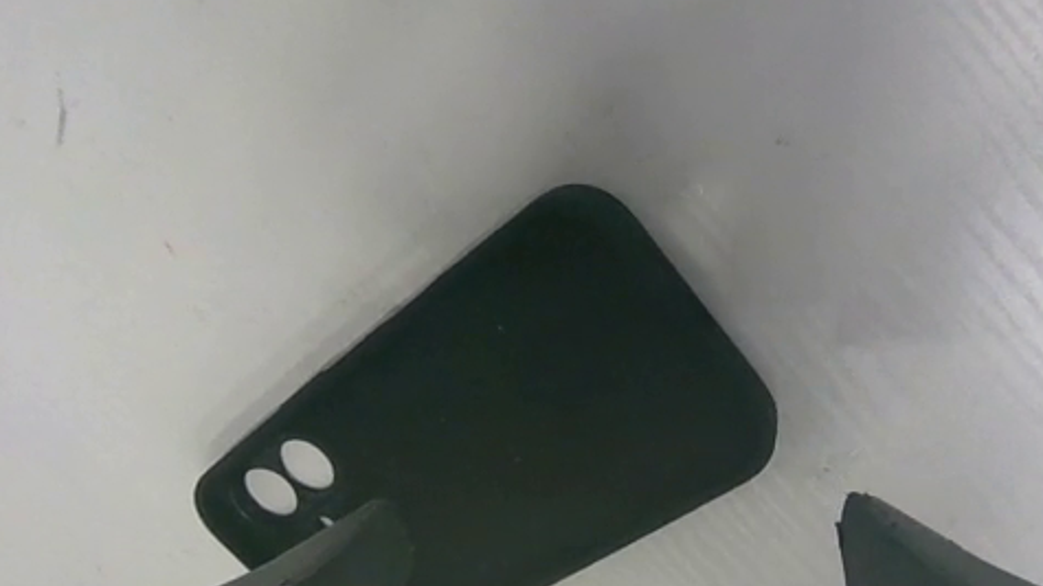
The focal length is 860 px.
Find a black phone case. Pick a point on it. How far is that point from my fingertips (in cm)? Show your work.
Where the fingertips would meet: pixel (622, 516), depth ≈ 14.9 cm
Black phone case: pixel (552, 404), depth ≈ 19.5 cm
Forward = object depth − fingertip depth = 19.5 − 14.9 = 4.6 cm
Right of the fingertips ≈ -1.6 cm
Down from the fingertips ≈ -2.0 cm
Straight-line distance = √(forward² + right² + down²) = √(4.6² + (-1.6)² + (-2.0)²) = 5.3 cm
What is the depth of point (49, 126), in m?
0.20
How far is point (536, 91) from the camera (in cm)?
16.9
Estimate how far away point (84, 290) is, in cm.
22.1
